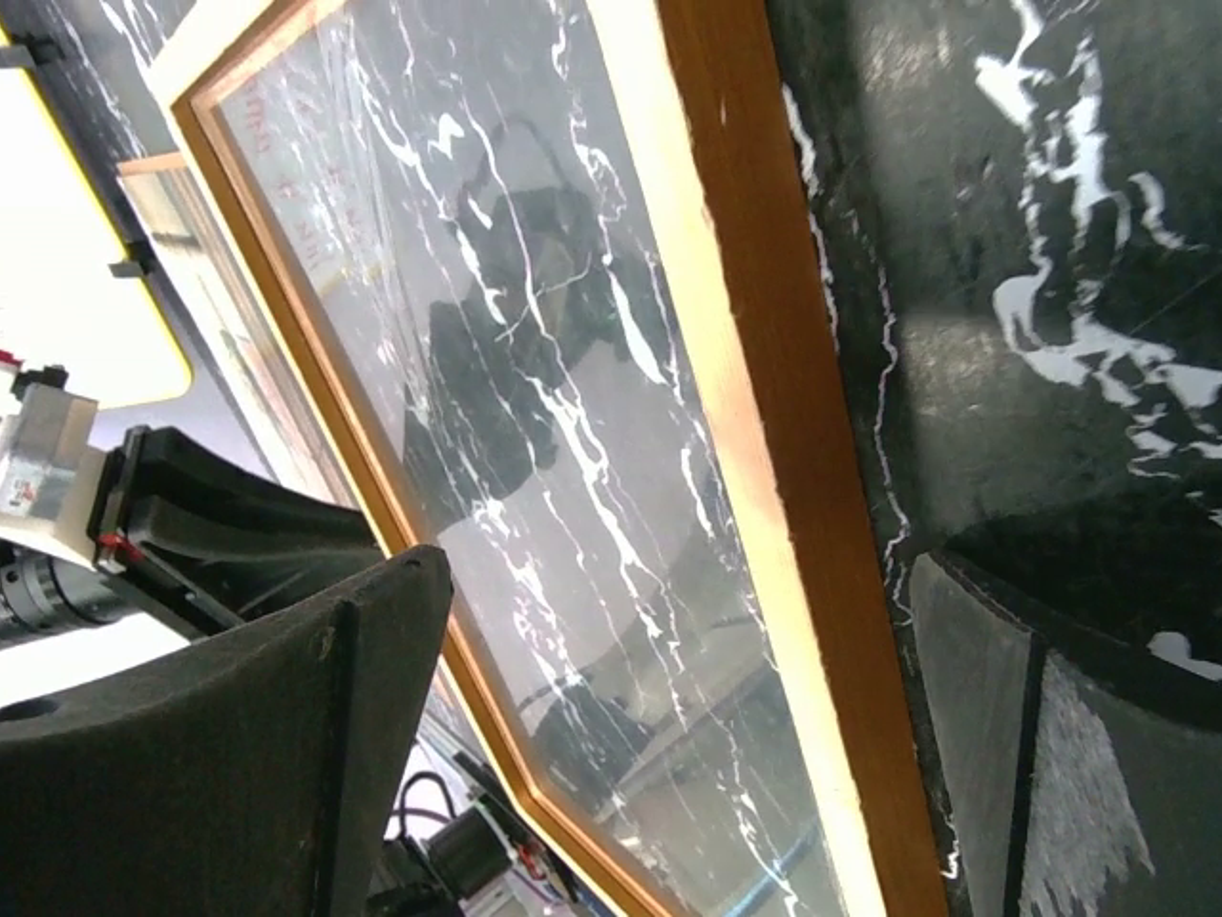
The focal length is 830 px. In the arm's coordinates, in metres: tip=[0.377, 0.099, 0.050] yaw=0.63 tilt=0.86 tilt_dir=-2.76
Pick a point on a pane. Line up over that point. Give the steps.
Pane: at (422, 128)
Spot straight below the gripper: (733, 527)
Error right in the picture: about -0.138 m
Error up in the picture: about 0.039 m
Picture right, in the arm's axes = (cos(yaw), sin(yaw)) = (cos(0.63), sin(0.63)) = (0.808, 0.589)
Picture up, in the arm's axes = (-sin(yaw), cos(yaw)) = (-0.589, 0.808)
Move = error right * picture right + error up * picture up = -0.138 * (0.808, 0.589) + 0.039 * (-0.589, 0.808) = (-0.134, -0.050) m
Goal = tip + move = (0.377, 0.099) + (-0.134, -0.050) = (0.243, 0.049) m
Distance to move = sqrt((-0.134)^2 + (-0.050)^2) = 0.143 m
Lined up to begin with (within 0.02 m)? 0.143 >= 0.02, so no
